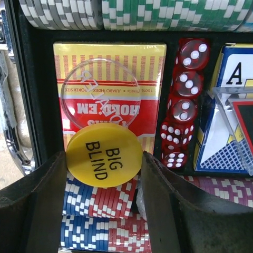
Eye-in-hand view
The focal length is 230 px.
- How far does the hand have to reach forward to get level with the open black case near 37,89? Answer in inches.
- Approx. 1 inch.
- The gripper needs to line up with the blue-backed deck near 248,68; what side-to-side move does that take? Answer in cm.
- Probably 8 centimeters right.
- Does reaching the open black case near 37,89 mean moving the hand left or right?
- Left, no doubt.
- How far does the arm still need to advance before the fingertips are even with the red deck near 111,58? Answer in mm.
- Around 40 millimeters to go.
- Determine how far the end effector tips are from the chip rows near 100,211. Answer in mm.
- Around 44 millimeters, I'd say.
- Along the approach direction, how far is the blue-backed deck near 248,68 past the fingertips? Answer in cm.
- About 3 centimeters along the axis.
